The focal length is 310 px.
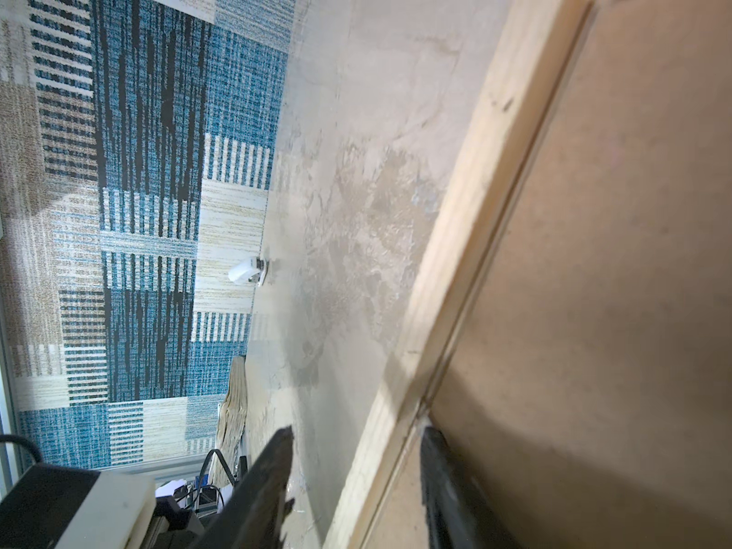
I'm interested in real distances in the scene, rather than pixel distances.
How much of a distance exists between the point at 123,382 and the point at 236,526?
752mm

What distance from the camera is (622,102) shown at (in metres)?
0.061

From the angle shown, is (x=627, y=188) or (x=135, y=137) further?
(x=135, y=137)

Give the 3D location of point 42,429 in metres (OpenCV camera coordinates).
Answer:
(-0.645, 0.289, 0.596)

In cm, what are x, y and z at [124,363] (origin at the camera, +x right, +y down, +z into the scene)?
(-48.4, 16.5, 60.3)

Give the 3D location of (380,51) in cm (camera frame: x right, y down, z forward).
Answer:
(0.8, -11.7, 17.2)

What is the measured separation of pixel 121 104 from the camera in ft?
1.436

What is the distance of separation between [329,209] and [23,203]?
1.743ft

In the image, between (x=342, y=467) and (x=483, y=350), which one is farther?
(x=342, y=467)

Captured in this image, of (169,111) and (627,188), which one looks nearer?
(627,188)

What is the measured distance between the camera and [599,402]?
0.207 ft

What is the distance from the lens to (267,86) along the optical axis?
1.639 feet

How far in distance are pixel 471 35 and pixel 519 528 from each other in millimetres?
141

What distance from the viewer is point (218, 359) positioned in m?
0.681

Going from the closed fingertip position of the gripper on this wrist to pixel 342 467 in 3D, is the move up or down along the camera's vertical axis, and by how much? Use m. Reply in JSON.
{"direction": "down", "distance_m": 0.056}

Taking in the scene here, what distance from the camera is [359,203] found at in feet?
0.599

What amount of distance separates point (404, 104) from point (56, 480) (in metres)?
0.207

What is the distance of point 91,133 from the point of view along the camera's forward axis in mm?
438

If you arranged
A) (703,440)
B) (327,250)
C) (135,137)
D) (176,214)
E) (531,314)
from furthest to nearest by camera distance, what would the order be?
(176,214) > (135,137) > (327,250) > (531,314) > (703,440)

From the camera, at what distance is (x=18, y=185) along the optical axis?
1.419 feet

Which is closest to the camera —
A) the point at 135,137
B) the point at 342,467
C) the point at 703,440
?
the point at 703,440

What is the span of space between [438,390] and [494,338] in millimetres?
28

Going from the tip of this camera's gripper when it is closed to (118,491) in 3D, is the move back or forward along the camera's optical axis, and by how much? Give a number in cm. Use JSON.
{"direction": "forward", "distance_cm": 3.0}

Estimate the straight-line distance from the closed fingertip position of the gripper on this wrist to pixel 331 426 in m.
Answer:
0.115

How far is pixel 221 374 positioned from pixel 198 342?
0.098 metres

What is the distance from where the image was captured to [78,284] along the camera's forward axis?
1.688ft

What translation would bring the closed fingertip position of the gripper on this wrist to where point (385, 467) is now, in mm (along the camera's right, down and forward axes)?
(11, 15, 17)
